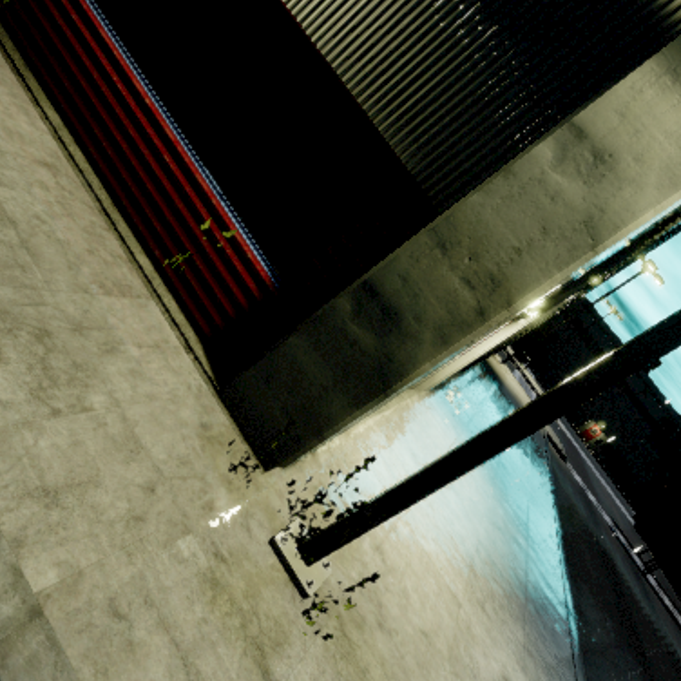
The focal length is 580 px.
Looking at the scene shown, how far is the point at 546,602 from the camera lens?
408 inches

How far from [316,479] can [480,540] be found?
4.70 metres

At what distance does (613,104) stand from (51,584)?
4.84 meters

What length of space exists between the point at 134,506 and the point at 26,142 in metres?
3.64

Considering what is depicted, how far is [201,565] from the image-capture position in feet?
12.0

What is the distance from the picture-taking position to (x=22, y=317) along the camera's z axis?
370 cm

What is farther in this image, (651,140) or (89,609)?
(651,140)

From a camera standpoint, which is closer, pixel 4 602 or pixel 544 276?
pixel 4 602

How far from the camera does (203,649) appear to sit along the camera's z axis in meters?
3.24

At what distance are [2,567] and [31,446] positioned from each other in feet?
2.51

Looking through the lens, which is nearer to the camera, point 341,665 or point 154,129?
point 341,665

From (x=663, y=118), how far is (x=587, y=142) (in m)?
0.50

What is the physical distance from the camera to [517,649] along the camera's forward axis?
7.62 m

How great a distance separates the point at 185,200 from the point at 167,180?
1.00ft

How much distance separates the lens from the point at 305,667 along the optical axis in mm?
3885

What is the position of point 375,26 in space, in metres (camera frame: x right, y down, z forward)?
(0.29, -2.74, 5.25)

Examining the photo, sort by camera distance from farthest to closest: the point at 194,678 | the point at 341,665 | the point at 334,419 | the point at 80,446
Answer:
1. the point at 334,419
2. the point at 341,665
3. the point at 80,446
4. the point at 194,678

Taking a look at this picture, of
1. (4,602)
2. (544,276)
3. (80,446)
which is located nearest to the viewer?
(4,602)

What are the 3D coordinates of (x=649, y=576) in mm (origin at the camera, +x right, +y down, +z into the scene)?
(18048, 13998, 34700)

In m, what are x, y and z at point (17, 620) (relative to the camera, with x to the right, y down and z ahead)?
(-1.44, 1.25, 2.43)

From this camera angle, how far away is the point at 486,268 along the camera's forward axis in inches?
188

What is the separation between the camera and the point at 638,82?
4.45m

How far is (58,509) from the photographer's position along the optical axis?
301cm
